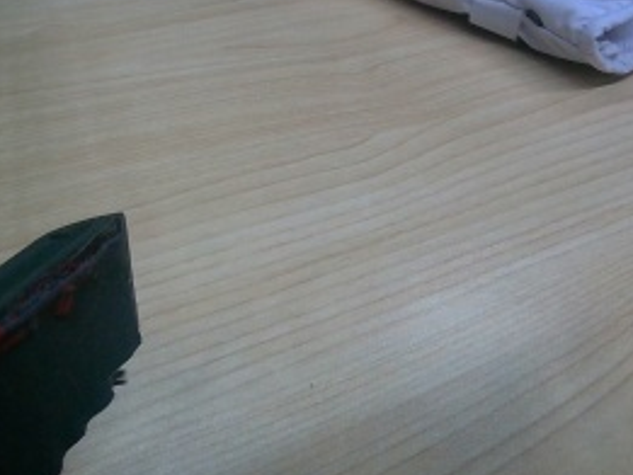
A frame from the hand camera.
Input: Which is nearer to the camera, would you say: the spot at <374, 401> or the spot at <100, 39>?
Output: the spot at <374, 401>
Input: How much more distant from the viewpoint is the spot at <173, 141> than the spot at <474, 473>?
Output: approximately 88mm
Input: Distance of the spot at <435, 18> from the lens?
Output: approximately 285mm
